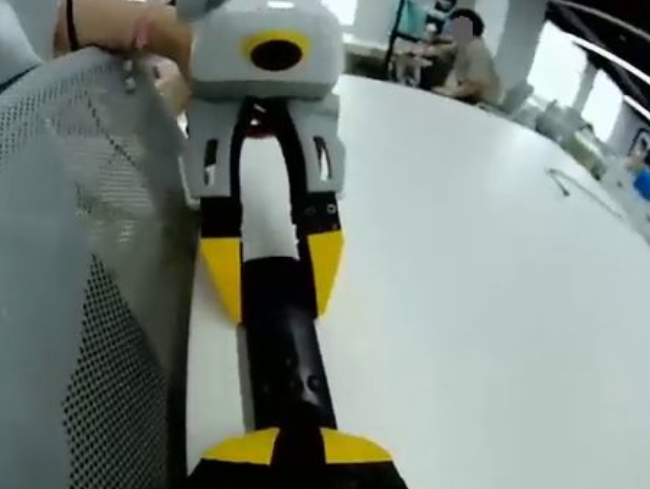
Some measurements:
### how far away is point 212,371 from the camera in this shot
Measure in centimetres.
Close to 14.0cm.

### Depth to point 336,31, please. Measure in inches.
4.6in.

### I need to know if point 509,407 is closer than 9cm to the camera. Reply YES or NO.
NO

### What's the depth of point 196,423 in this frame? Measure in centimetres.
11.9cm.

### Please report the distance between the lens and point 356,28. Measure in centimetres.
I'd say 272.9cm.

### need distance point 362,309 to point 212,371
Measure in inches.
Approximately 3.9in.

